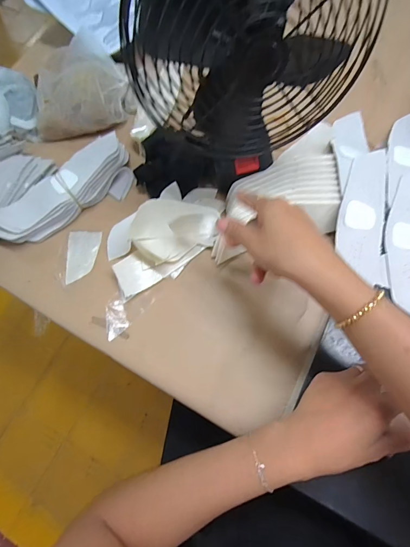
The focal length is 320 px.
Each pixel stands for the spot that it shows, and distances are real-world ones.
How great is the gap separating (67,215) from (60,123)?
0.148 meters

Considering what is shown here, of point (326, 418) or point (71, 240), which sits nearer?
point (326, 418)

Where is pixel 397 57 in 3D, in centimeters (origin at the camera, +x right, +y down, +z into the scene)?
(31.0, -34.7, 51.3)

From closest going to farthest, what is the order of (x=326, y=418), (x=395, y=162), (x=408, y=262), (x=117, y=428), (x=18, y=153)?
(x=326, y=418)
(x=408, y=262)
(x=395, y=162)
(x=18, y=153)
(x=117, y=428)

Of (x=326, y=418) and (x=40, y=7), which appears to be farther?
(x=40, y=7)

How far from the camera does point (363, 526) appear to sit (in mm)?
304

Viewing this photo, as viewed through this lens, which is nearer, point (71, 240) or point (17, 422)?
point (71, 240)

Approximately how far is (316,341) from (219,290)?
0.131 meters

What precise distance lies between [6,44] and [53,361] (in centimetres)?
166.5

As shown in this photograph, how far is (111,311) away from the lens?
40.7 centimetres

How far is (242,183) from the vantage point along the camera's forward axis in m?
0.418

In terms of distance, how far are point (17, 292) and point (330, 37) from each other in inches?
17.95

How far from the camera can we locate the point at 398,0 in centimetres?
55.5

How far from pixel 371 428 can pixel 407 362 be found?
8.8 centimetres

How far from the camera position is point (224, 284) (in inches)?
16.21

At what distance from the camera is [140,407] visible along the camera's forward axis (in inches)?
42.35

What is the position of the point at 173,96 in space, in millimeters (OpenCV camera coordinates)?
(-31, -174, 314)

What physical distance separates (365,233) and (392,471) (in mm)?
256

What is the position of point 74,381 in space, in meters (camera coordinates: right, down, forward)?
(-0.457, 0.379, 1.118)

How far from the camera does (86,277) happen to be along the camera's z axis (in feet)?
1.405

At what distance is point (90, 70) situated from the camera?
0.454 meters

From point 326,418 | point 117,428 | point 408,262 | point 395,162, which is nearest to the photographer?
point 326,418

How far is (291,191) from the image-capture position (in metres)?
0.405
